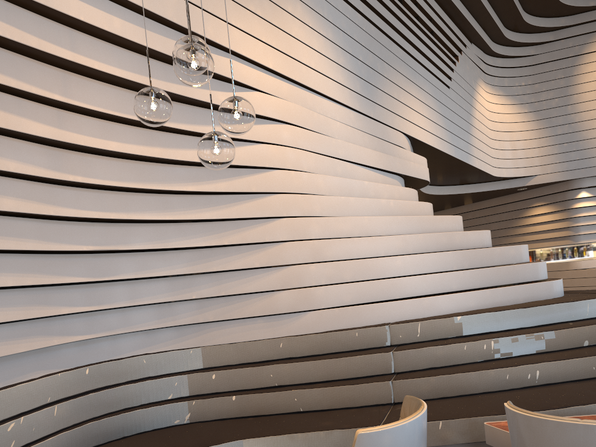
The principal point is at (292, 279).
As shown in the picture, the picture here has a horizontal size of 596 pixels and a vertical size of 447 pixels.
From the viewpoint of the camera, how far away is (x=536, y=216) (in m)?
11.2

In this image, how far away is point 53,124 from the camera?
261cm

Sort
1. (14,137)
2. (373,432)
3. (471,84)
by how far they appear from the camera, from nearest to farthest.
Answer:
(373,432), (14,137), (471,84)

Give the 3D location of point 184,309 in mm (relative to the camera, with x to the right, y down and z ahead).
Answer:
(-779, 223, 3709)

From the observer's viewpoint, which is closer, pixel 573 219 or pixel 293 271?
pixel 293 271

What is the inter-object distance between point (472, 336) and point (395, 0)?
431 cm

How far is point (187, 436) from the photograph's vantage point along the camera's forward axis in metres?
3.38

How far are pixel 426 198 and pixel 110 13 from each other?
351 inches

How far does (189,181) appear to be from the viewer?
341 cm

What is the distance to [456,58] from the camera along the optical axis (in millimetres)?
8382

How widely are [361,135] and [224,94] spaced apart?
6.28 ft

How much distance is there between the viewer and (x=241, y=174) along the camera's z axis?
365 cm

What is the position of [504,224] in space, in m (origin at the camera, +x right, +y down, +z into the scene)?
(4.93, -1.27, 11.92)

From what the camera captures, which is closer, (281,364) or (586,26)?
(281,364)

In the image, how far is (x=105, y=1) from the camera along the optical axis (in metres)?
2.65

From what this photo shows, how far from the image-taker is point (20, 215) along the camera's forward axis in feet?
8.74

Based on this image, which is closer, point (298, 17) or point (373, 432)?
point (373, 432)

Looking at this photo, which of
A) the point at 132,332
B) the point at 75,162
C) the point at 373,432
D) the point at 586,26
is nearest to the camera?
the point at 373,432

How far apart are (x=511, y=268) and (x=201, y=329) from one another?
9.45ft

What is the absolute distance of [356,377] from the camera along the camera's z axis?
149 inches

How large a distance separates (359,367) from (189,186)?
1765 mm

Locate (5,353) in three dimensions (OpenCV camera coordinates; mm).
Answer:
(-1514, 394, 2712)

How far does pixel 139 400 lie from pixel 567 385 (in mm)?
3038
